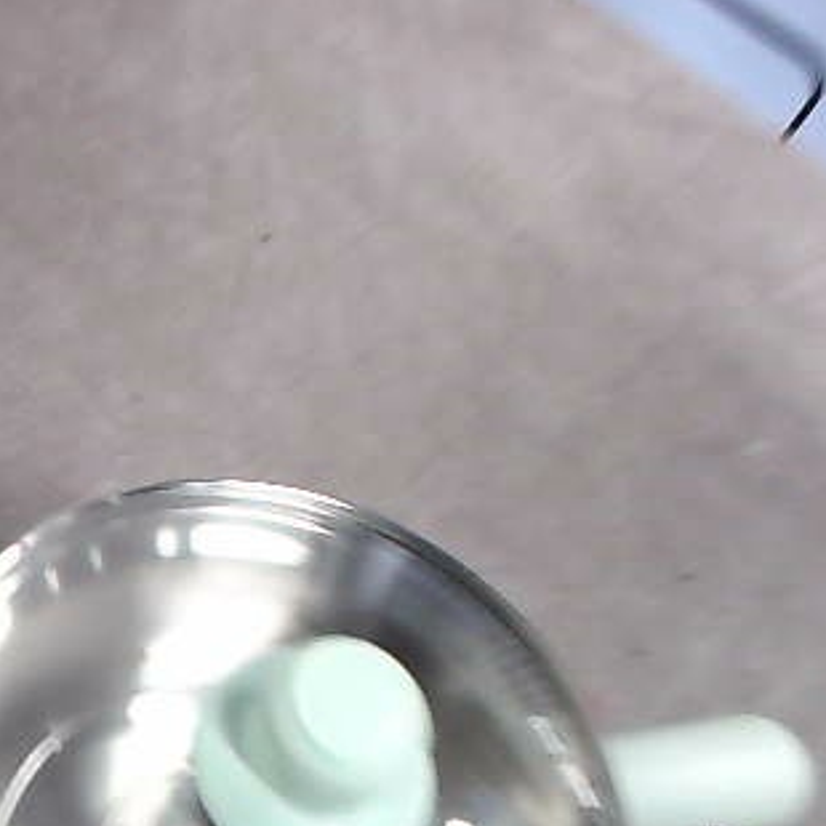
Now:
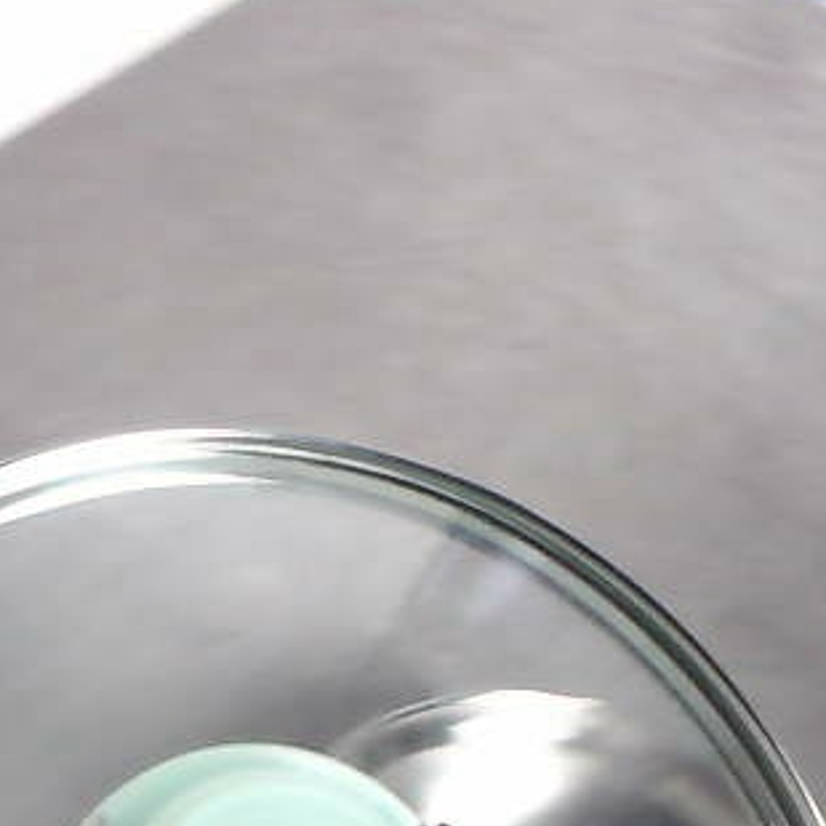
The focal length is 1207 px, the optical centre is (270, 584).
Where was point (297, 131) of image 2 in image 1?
out of view
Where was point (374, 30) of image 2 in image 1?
out of view
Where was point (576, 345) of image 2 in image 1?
[316, 243]
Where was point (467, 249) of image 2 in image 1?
[208, 136]
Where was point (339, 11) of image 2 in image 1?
out of view
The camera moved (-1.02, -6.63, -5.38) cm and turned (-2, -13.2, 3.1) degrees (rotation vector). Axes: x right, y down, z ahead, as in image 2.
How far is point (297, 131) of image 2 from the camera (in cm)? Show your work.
Match in image 1: out of view, so can't triangulate
Depth ≈ 66.9 cm
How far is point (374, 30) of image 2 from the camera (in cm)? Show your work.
Match in image 1: out of view, so can't triangulate
Depth ≈ 72.1 cm
